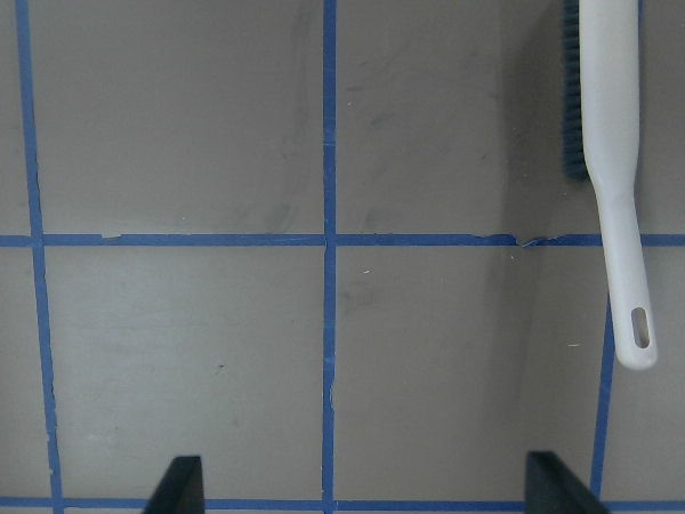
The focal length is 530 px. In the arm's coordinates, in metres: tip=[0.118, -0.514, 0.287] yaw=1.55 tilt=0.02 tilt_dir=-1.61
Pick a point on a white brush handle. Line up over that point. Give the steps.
White brush handle: at (607, 22)
Spot straight below the gripper: (344, 311)
Gap right in the image ≈ 0.181 m
Gap up in the image ≈ 0.210 m
Image right, in the arm's axes = (cos(yaw), sin(yaw)) = (cos(1.55), sin(1.55)) = (0.021, 1.000)
Image up, in the arm's axes = (-sin(yaw), cos(yaw)) = (-1.000, 0.021)
Move = gap right × image right + gap up × image up = 0.181 × (0.021, 1.000) + 0.210 × (-1.000, 0.021) = (-0.206, 0.185) m
New position = tip + move = (0.118, -0.514) + (-0.206, 0.185) = (-0.088, -0.329) m
Length of the move = √((-0.206)² + 0.185²) = 0.277 m
Lined up before moving (within 0.02 m)? 0.277 ≥ 0.02, so no
